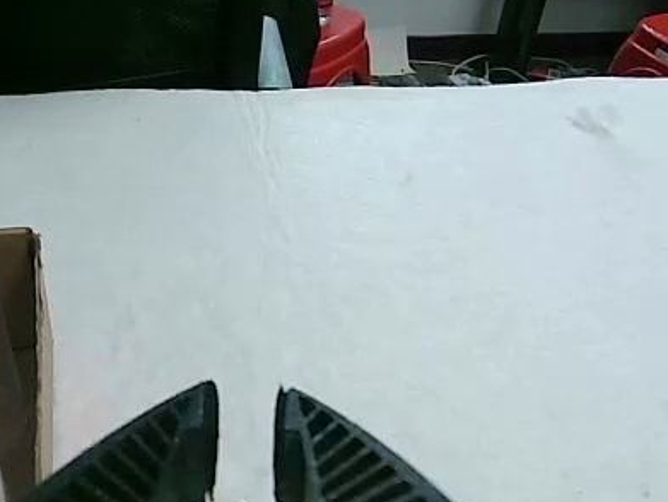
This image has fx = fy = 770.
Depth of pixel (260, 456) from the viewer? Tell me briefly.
26.3cm, roughly.
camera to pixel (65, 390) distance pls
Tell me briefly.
27.7cm.
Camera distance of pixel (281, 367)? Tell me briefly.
Close to 29.8cm.
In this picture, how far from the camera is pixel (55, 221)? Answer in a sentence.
Pixel (55, 221) sits about 35.8cm away.
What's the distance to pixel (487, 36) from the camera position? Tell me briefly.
233.3cm.
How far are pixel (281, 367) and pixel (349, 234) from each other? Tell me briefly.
~9.5cm
